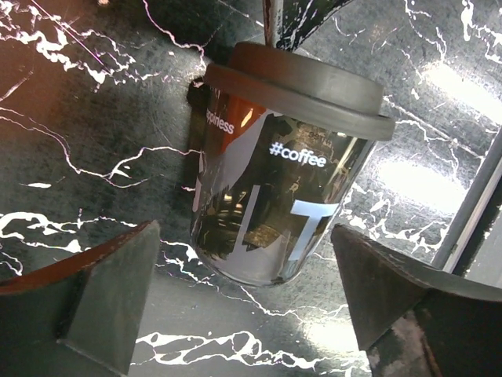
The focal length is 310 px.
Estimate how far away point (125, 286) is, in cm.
10.8
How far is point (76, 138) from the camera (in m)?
0.165
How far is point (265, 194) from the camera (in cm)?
12.5
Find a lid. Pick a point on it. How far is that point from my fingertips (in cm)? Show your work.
Where the fingertips would meet: at (248, 231), depth ≈ 14.9 cm
Lid: at (312, 92), depth ≈ 11.0 cm
Forward = object depth - fingertip depth = 11.0 - 14.9 = -3.9 cm
Right of the fingertips ≈ 2.4 cm
Down from the fingertips ≈ -5.5 cm
Straight-line distance = √(forward² + right² + down²) = √((-3.9)² + 2.4² + (-5.5)²) = 7.2 cm
